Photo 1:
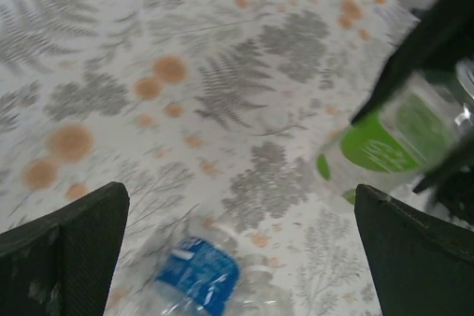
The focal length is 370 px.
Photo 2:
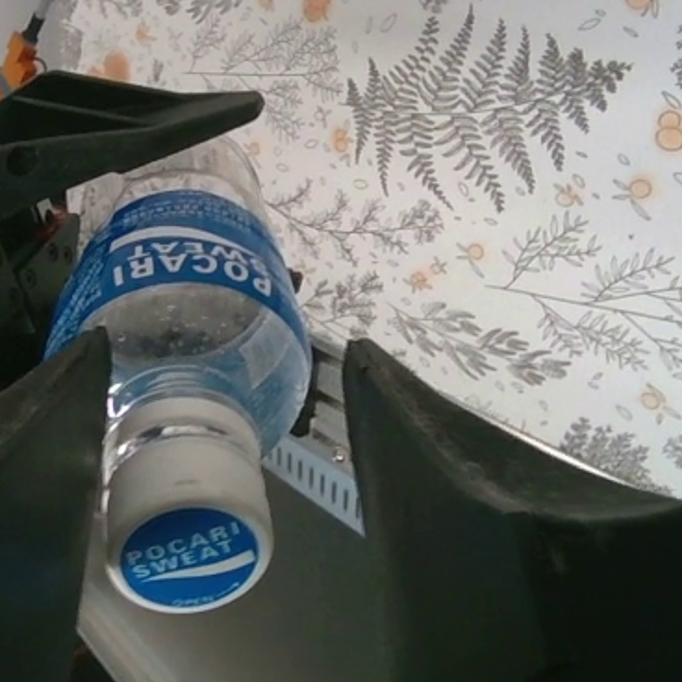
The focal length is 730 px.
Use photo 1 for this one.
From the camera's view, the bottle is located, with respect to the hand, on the right.
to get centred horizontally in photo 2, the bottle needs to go right.
